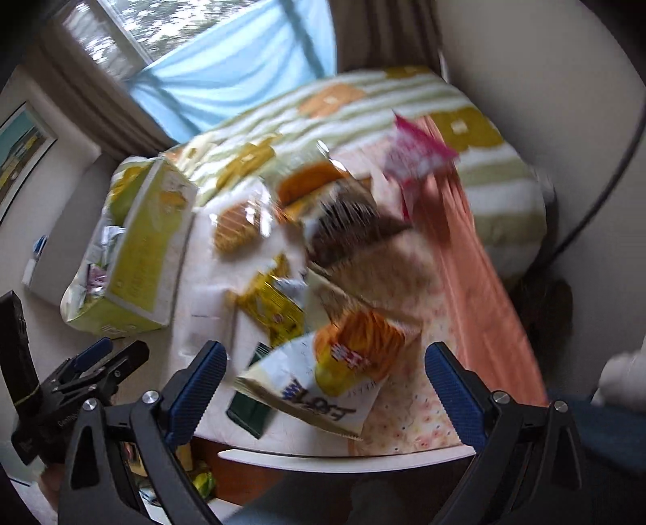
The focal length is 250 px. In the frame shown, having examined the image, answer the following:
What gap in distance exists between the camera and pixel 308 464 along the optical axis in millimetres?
174

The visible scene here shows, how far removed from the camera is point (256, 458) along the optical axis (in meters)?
0.19

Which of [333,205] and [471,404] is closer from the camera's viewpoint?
[471,404]

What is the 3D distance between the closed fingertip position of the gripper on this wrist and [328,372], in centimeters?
4.3

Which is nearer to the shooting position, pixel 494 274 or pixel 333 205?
pixel 494 274

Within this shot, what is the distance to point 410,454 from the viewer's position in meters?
0.17

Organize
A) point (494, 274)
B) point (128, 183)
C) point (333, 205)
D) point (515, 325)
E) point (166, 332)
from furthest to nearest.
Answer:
point (128, 183), point (166, 332), point (333, 205), point (494, 274), point (515, 325)

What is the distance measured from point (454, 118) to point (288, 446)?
2.713ft

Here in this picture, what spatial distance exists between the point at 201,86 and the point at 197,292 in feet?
4.83

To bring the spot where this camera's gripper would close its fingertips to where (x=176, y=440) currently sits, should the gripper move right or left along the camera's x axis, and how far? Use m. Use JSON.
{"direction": "left", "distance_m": 0.048}

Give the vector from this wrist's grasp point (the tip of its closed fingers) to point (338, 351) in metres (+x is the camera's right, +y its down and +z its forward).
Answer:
(0.009, 0.014, 0.034)

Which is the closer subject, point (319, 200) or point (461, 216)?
point (461, 216)

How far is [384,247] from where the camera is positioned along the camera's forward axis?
267mm

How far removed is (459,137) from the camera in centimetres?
50.9

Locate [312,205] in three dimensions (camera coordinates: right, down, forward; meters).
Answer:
(-0.010, -0.071, 0.240)

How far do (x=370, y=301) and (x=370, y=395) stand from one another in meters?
0.10

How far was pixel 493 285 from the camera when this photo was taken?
15.1 centimetres

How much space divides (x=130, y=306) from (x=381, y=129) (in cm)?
73.8

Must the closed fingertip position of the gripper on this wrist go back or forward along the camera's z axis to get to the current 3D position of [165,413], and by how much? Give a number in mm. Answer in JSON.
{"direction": "back", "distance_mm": 70}

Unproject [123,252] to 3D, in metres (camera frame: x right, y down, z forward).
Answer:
(-0.265, -0.032, 0.250)

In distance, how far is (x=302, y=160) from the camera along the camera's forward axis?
297 millimetres

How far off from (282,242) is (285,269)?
66mm

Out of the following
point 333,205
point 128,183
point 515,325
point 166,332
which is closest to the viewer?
point 515,325

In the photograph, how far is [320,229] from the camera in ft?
0.74

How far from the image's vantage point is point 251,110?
37.87 inches

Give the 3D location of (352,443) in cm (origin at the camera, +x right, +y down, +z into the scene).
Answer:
(2.7, 15.1, 18.9)

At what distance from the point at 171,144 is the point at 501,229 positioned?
1.76 m
